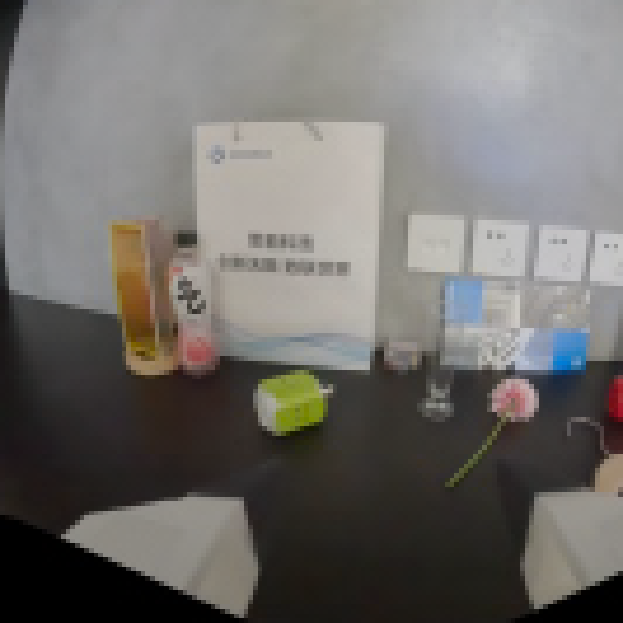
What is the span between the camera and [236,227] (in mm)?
558

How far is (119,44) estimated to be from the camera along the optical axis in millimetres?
619

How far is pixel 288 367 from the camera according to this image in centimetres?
62.8

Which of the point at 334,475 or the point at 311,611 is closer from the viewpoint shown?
the point at 311,611

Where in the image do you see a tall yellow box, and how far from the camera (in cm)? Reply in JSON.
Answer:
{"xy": [142, 297], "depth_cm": 57.2}

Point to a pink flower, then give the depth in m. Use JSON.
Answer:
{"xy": [512, 405], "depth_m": 0.471}

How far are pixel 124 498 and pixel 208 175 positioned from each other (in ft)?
1.387

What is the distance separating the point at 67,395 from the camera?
0.524 m

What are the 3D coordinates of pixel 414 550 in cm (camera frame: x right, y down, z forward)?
(8.0, 21.3, 30.8)

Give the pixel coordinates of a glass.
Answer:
(437, 381)

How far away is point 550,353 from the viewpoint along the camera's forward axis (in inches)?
22.41

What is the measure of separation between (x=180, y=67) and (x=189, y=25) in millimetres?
82

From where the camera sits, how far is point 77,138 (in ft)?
2.326

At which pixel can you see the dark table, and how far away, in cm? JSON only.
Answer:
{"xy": [67, 423], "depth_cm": 46.4}

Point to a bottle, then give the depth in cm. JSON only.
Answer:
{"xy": [194, 306], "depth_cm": 54.9}

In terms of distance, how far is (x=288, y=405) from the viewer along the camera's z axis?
0.451m

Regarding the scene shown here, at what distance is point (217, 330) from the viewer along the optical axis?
635 millimetres

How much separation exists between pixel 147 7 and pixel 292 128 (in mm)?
476

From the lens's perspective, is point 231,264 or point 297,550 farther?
point 231,264

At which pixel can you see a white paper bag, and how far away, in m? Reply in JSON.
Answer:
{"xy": [288, 241], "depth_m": 0.551}

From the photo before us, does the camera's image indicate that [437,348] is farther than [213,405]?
Yes

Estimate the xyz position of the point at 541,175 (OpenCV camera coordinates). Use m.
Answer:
(0.338, -0.200, 0.516)

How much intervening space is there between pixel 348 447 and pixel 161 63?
0.698 metres
